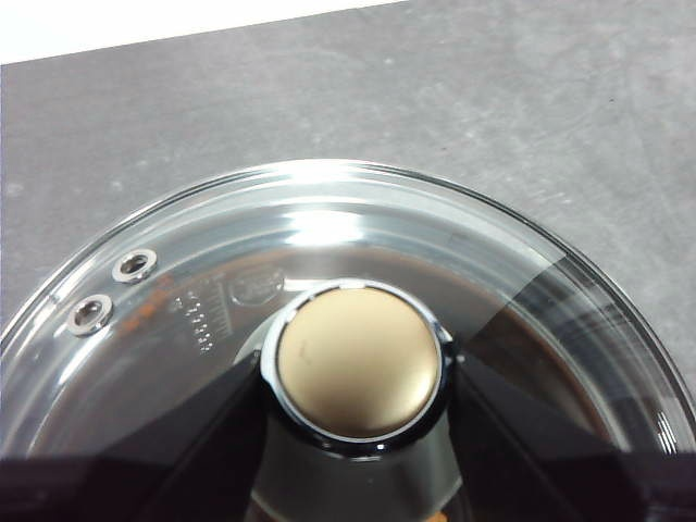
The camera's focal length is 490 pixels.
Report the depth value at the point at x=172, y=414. around 9.3 cm
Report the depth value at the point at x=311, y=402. around 10.6 cm
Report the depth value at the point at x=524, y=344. around 17.3 cm
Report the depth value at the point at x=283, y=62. around 55.1 cm
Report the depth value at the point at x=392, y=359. around 11.2 cm
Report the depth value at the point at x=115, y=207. around 40.5 cm
